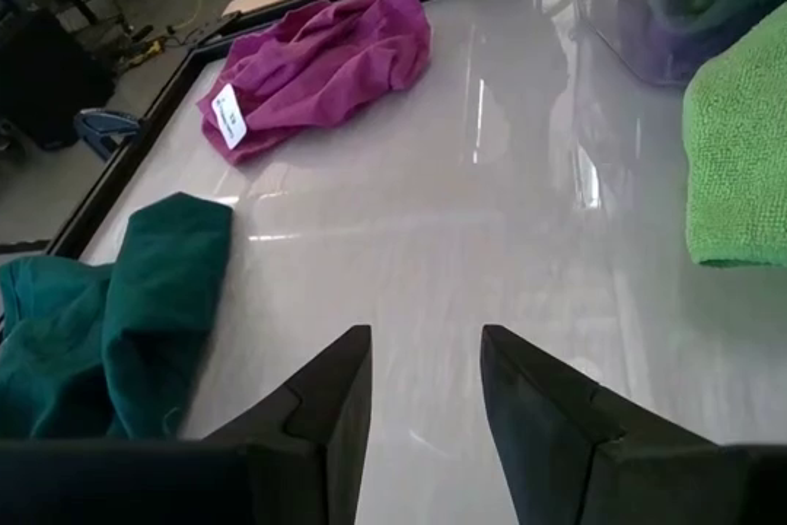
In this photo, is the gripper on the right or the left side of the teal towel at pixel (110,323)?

right

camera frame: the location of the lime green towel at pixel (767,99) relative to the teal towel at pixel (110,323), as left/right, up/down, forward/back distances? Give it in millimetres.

right 306 millimetres, then up 99 millimetres, then back 60 millimetres

